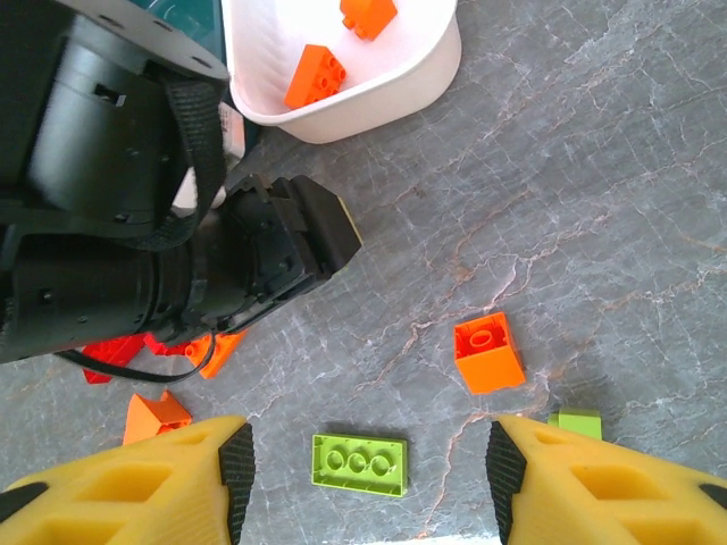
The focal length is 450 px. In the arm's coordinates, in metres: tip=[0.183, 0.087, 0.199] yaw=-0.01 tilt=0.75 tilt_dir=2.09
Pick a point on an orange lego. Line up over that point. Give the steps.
Orange lego: pixel (485, 357)
Spot straight below the gripper: (503, 380)
Error right in the picture ~ -0.007 m
Error up in the picture ~ 0.013 m
Picture right, in the arm's axes = (cos(yaw), sin(yaw)) = (cos(-0.01), sin(-0.01)) = (1.000, -0.010)
Picture up, in the arm's axes = (-sin(yaw), cos(yaw)) = (0.010, 1.000)
Move = error right * picture right + error up * picture up = -0.007 * (1.000, -0.010) + 0.013 * (0.010, 1.000) = (-0.007, 0.013) m
Goal = tip + move = (0.183, 0.087) + (-0.007, 0.013) = (0.176, 0.100) m
Distance to move = sqrt((-0.007)**2 + 0.013**2) = 0.015 m
Already lined up (within 0.02 m)? 0.015 < 0.02, so yes
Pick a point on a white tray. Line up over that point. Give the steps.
White tray: pixel (402, 70)
Spot straight below the gripper: (503, 380)
Error right in the picture ~ -0.039 m
Error up in the picture ~ 0.174 m
Picture right, in the arm's axes = (cos(yaw), sin(yaw)) = (cos(-0.01), sin(-0.01)) = (1.000, -0.010)
Picture up, in the arm's axes = (-sin(yaw), cos(yaw)) = (0.010, 1.000)
Move = error right * picture right + error up * picture up = -0.039 * (1.000, -0.010) + 0.174 * (0.010, 1.000) = (-0.037, 0.174) m
Goal = tip + move = (0.183, 0.087) + (-0.037, 0.174) = (0.146, 0.261) m
Distance to move = sqrt((-0.037)**2 + 0.174**2) = 0.178 m
Already lined up (within 0.02 m)? 0.178 >= 0.02, so no
